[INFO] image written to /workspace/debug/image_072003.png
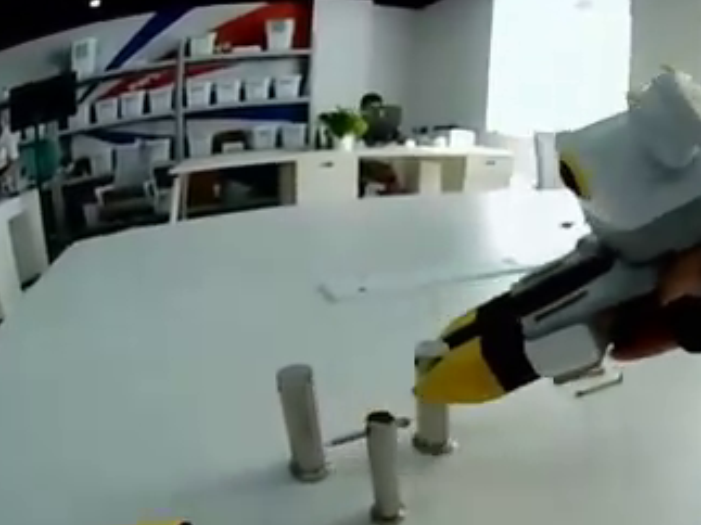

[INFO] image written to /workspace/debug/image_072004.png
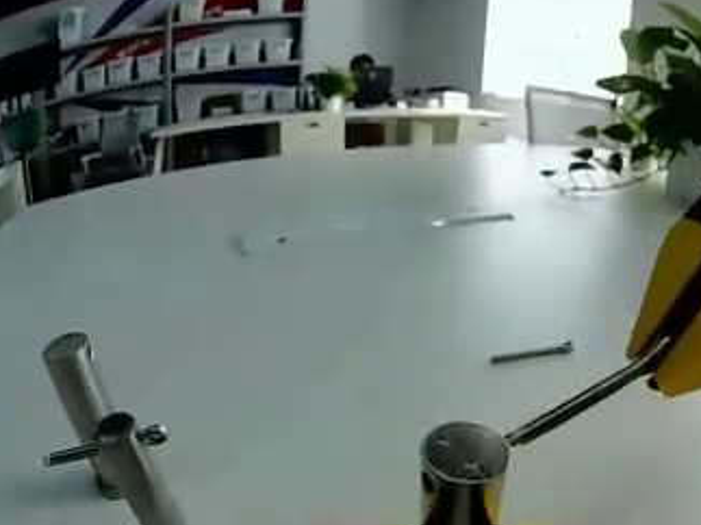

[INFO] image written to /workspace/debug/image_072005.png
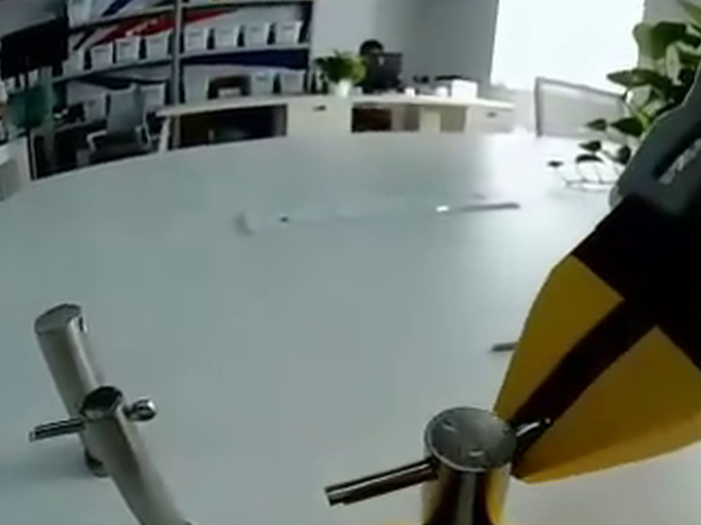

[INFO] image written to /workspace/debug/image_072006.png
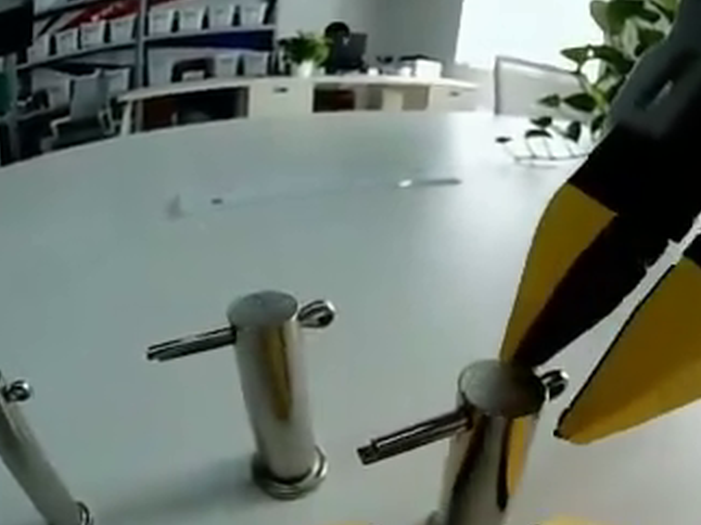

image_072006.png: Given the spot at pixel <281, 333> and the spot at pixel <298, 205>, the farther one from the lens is the spot at pixel <298, 205>.
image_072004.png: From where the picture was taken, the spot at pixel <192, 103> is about 15 feet away.
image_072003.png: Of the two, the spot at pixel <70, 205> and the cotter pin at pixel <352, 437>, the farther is the spot at pixel <70, 205>.
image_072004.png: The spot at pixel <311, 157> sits 3 feet from the camera.
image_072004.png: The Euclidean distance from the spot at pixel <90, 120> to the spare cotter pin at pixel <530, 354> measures 18 feet.
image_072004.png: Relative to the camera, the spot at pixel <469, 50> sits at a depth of 14 feet.
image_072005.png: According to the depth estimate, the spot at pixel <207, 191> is 2 feet from the camera.
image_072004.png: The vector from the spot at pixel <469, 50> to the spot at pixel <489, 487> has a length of 16 feet.
